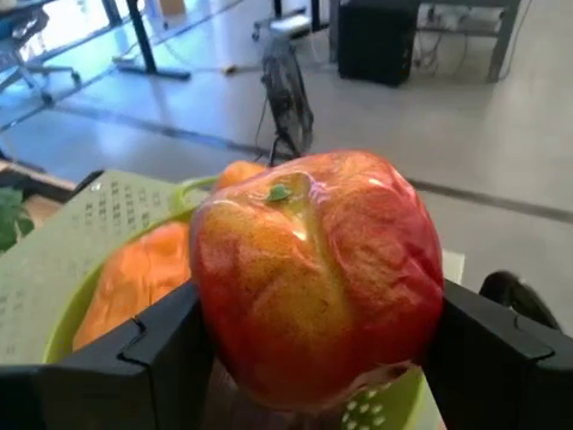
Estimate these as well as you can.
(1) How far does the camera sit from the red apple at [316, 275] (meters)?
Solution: Depth: 0.075 m.
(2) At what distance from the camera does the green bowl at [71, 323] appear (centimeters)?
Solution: The camera is 16.4 cm from the green bowl at [71, 323].
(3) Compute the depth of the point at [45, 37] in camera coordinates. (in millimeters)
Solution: I'd estimate 3286 mm.
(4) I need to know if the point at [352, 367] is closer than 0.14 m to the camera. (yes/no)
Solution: Yes.
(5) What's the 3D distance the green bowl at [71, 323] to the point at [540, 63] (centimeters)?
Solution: roughly 328.8 cm
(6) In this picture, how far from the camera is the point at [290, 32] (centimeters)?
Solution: The camera is 312.4 cm from the point at [290, 32].
